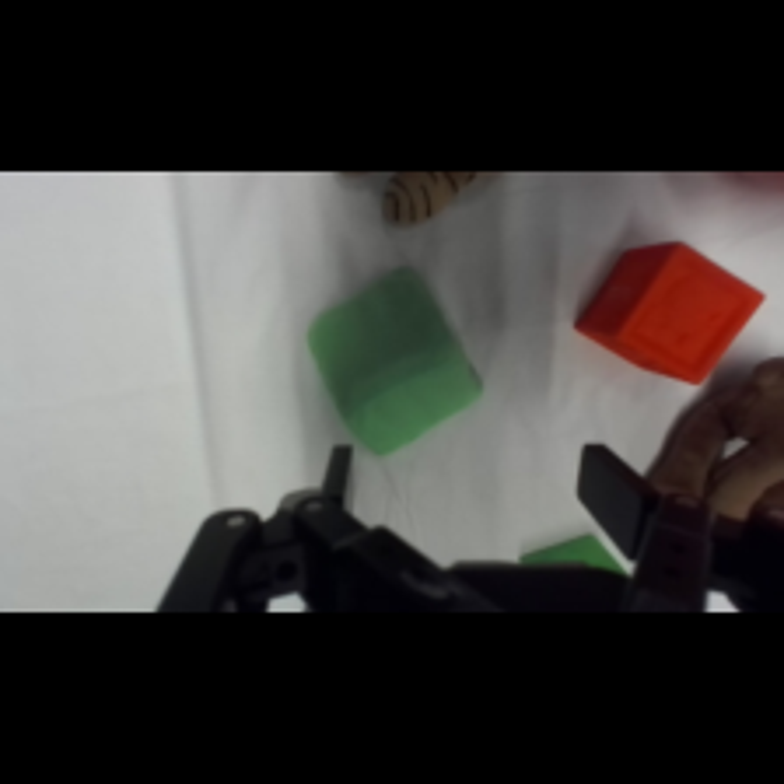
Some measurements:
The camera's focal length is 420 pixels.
Prompt: If the green triangle were nudged slightly to the left in the image, would the gap between it and the red cube located at (670, 309) in the photo shrink?
Options: yes | no
Response: no

Prompt: In the camera image, is it false that the red cube located at (670, 309) isn't on the green triangle's left?
Options: yes | no
Response: no

